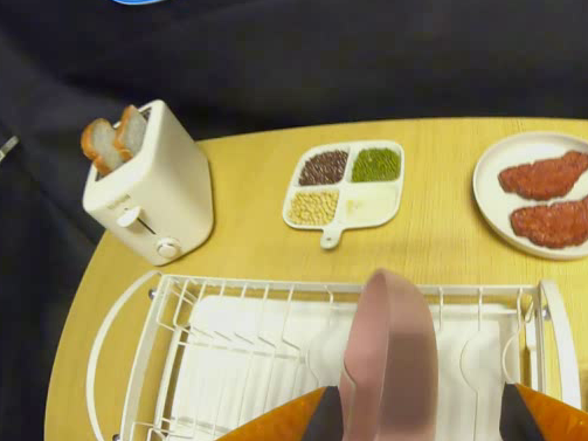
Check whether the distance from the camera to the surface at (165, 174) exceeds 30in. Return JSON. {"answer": false}
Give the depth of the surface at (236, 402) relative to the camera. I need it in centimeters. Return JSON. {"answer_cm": 35.9}
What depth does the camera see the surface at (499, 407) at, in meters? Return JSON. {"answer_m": 0.258}
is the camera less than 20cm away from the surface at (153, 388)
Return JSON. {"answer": false}
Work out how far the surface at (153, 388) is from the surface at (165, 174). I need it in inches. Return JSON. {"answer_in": 11.4}
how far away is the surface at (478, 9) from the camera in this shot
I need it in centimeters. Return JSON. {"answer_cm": 41.5}
